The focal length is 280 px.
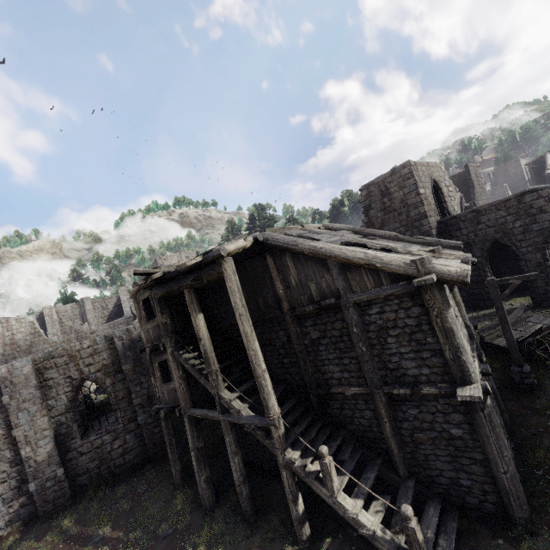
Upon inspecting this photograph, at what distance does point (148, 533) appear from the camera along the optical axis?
35.8 feet

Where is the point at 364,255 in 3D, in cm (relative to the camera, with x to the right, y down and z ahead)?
(266, -57, 814)

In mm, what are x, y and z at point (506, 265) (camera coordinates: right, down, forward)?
(16475, -642, 19562)

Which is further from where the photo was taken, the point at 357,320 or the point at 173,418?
the point at 173,418

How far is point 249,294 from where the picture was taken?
11.2 meters

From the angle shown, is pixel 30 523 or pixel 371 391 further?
pixel 30 523

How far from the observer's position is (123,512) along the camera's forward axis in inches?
488

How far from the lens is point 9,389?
13.3 m

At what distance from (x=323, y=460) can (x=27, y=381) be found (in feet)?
48.7

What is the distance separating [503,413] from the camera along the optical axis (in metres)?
8.95

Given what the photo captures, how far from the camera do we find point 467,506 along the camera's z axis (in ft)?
24.9

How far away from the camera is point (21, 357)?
2884 centimetres

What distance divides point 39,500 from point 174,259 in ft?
104

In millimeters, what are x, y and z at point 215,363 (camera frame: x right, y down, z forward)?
(-2160, 3186, 9945)

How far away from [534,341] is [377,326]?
8992 millimetres

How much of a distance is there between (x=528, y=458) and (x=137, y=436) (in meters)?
17.3

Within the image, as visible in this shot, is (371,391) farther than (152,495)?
No

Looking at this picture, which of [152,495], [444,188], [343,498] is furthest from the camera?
[444,188]

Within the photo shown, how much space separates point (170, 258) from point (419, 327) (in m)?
39.2

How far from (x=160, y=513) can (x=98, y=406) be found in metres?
15.4

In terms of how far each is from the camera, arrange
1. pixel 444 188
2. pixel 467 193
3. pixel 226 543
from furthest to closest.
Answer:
1. pixel 467 193
2. pixel 444 188
3. pixel 226 543

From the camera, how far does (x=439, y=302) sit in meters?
7.09

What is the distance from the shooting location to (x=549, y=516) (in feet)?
21.9
